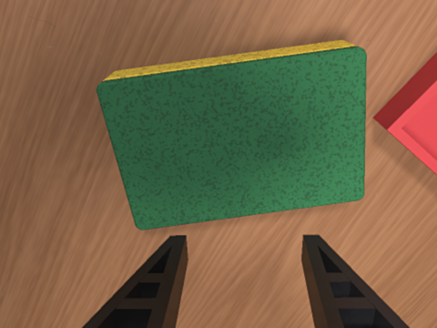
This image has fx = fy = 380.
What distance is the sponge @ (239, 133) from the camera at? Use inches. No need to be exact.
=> 6 inches
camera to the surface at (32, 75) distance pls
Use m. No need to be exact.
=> 0.18 meters
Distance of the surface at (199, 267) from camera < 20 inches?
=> yep
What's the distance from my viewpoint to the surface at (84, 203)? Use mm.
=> 208 millimeters
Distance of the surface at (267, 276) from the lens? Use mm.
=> 230 millimeters
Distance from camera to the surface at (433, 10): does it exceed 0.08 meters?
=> yep
